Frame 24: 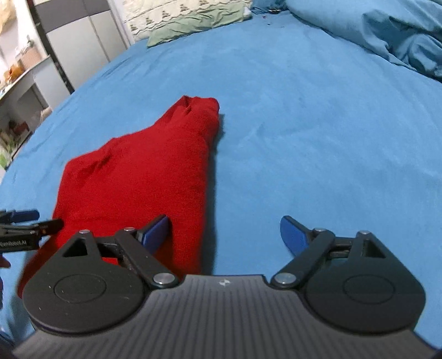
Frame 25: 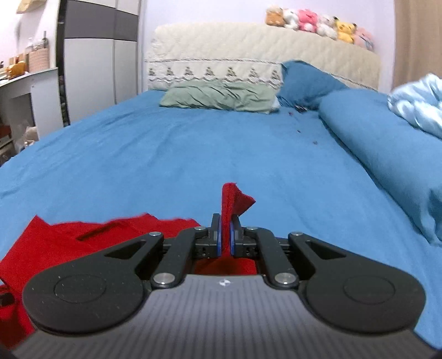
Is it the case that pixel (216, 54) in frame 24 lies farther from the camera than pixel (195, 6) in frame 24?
No

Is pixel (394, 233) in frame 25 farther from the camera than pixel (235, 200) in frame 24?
Yes

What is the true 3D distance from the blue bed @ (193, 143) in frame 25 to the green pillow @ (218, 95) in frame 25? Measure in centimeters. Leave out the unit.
48.7

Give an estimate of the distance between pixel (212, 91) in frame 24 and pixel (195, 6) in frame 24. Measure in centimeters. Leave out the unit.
127.9

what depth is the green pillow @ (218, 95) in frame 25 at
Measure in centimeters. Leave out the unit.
95.6

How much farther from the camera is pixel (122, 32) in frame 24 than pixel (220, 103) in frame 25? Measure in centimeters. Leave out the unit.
29.4

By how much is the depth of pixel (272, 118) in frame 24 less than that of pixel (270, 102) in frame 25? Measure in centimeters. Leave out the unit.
69.4

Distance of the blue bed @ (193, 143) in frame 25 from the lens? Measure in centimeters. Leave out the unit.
57.5

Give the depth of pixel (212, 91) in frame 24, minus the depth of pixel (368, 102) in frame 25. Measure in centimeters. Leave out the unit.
-26.3

